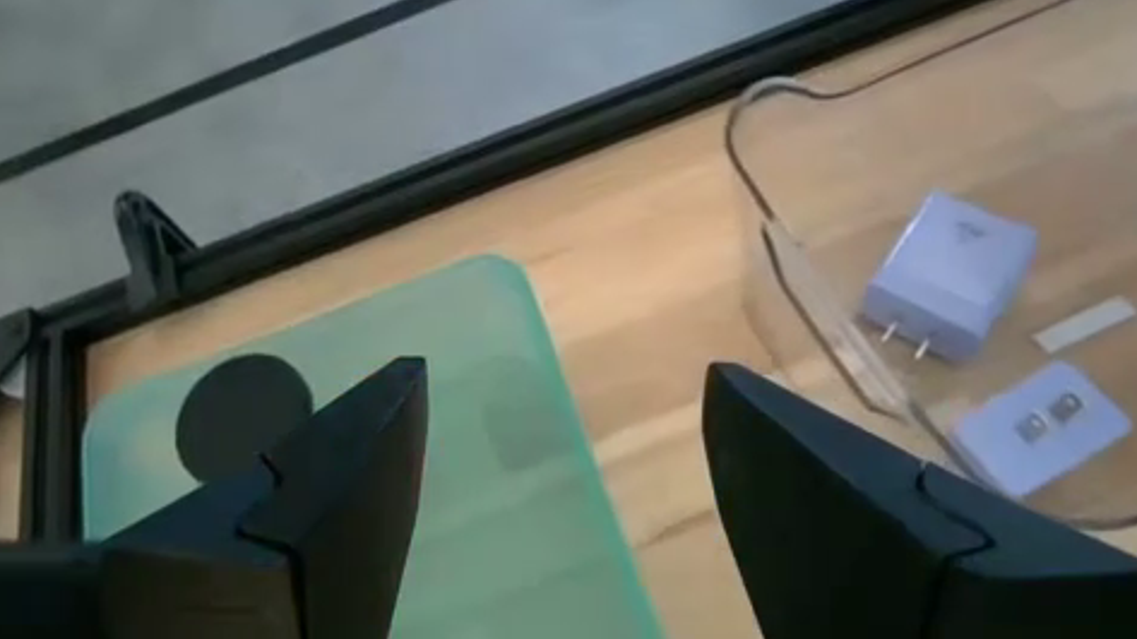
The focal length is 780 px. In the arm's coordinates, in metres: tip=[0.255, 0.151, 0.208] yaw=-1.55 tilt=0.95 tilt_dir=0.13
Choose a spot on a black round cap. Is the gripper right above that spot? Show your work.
Black round cap: at (246, 414)
Going straight down, the gripper lands at: (608, 636)
Gap right in the picture ≈ -0.111 m
Gap up in the picture ≈ 0.055 m
Picture right, in the arm's axes = (cos(yaw), sin(yaw)) = (cos(-1.55), sin(-1.55)) = (0.021, -1.000)
Picture up, in the arm's axes = (-sin(yaw), cos(yaw)) = (1.000, 0.021)
Move = gap right × picture right + gap up × picture up = -0.111 × (0.021, -1.000) + 0.055 × (1.000, 0.021) = (0.053, 0.112) m
Goal = tip + move = (0.255, 0.151) + (0.053, 0.112) = (0.308, 0.263) m
Length of the move = √(0.053² + 0.112²) = 0.124 m
Lined up (within 0.02 m)? 0.124 ≥ 0.02, so no
